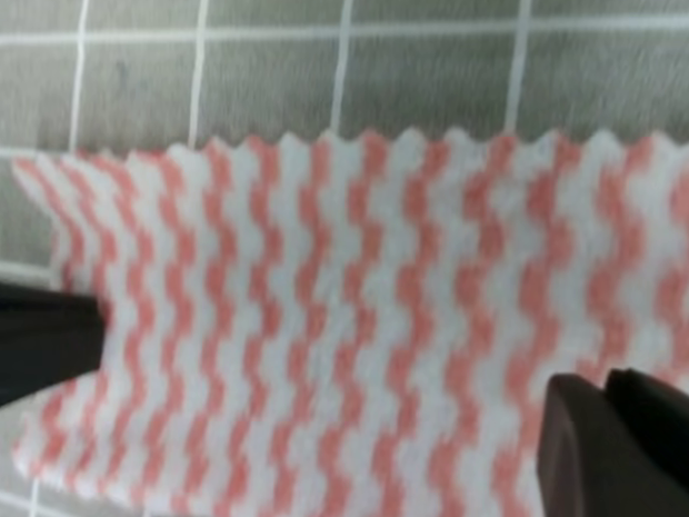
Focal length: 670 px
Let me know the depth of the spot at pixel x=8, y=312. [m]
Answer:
0.175 m
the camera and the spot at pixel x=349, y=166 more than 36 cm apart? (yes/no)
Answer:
No
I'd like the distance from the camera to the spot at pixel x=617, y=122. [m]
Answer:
0.158 m
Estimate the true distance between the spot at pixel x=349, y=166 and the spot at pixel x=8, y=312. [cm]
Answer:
9.7 cm
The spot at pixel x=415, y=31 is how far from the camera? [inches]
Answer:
7.0 in
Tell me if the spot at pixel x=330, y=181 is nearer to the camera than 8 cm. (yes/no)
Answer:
No
